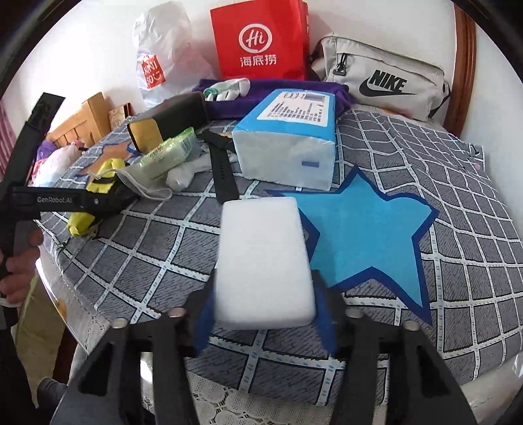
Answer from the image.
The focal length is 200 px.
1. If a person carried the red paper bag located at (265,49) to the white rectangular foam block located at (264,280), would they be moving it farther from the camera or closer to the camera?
closer
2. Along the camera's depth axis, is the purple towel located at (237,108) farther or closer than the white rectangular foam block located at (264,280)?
farther
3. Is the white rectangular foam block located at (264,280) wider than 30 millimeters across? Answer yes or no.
yes
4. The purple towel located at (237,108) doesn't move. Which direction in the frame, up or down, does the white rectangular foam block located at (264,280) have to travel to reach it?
up
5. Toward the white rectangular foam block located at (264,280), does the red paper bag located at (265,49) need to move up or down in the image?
down
